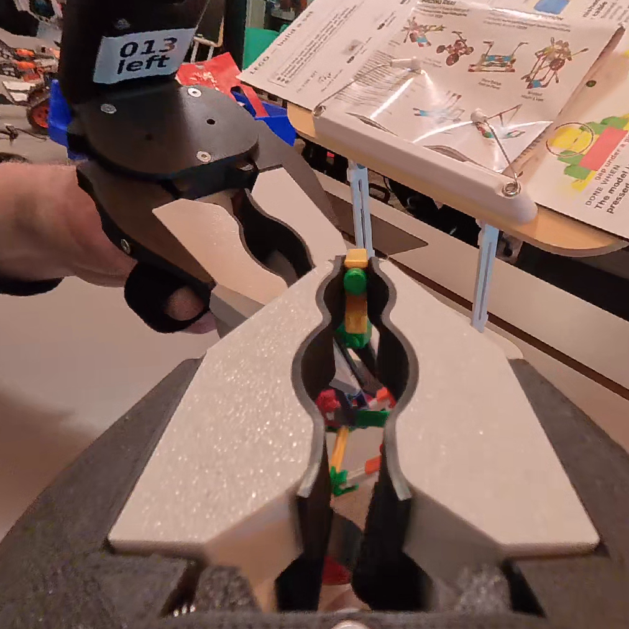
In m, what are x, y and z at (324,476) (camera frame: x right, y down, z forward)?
(0.002, 0.025, 0.079)

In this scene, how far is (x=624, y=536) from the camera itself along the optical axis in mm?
61

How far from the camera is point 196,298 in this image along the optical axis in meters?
0.203

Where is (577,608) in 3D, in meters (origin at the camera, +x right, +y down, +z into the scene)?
(0.030, 0.033, 0.055)

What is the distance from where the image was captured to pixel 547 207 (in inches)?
12.20

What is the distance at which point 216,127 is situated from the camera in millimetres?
224

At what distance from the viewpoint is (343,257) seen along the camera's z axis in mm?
132

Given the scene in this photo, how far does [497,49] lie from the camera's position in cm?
37.5

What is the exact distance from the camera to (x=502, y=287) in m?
0.605

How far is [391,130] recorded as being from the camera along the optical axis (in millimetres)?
383

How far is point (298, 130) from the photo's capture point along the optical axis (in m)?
0.456
